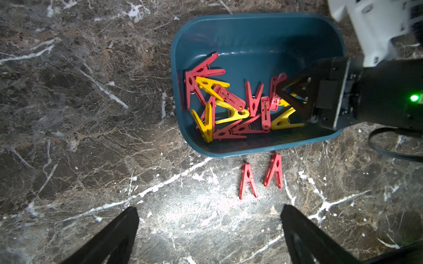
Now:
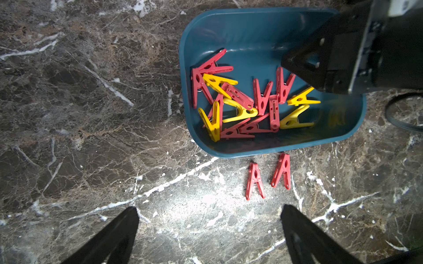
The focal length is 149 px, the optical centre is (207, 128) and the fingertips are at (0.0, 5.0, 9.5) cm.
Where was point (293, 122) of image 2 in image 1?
[283, 122]
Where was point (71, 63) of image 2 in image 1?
[67, 67]
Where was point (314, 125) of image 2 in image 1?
[305, 126]
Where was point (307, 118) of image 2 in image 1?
[298, 119]
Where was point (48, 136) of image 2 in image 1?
[44, 138]
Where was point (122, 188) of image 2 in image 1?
[116, 189]
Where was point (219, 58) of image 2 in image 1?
[211, 62]
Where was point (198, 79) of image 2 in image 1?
[191, 82]
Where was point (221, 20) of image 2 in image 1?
[212, 26]
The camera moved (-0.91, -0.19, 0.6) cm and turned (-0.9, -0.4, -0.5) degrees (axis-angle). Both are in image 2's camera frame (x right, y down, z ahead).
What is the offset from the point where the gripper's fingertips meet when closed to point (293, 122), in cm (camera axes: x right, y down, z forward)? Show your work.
Same point in image 1: (283, 122)
Lens distortion: small
Corrected for the turn = (283, 122) rotated by (0.9, 0.4, 0.5) degrees = (284, 120)
Shift in x = 284 - 293 = -9 px, too small to triangulate
Depth: about 24.1 cm
Right of the camera = (x - centre x) * depth / focal length = (293 - 207) * 24.1 / 149 = 13.9 cm
Down from the camera = (y - centre y) * depth / focal length = (122 - 128) * 24.1 / 149 = -1.0 cm
From the fingertips = (right, down, depth) - fingertips = (13.9, -1.0, 24.1) - (0.0, 5.0, 9.5) = (13.9, -6.0, 14.6) cm
Would the fingertips close on that exact spot? no
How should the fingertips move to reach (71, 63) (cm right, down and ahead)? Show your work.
Same point in image 1: (67, 67)
Lens distortion: small
Corrected for the turn = (67, 67) rotated by (0.9, 0.4, 0.5) degrees = (69, 63)
Shift in x = 69 - 71 = -2 px, too small to triangulate
Depth: about 21.1 cm
Right of the camera: about -19.4 cm
Down from the camera: about -8.7 cm
From the fingertips = (right, down, depth) - fingertips = (-19.4, -8.7, 21.1) - (0.0, 5.0, 9.5) = (-19.4, -13.7, 11.6) cm
Would the fingertips close on that exact spot? no
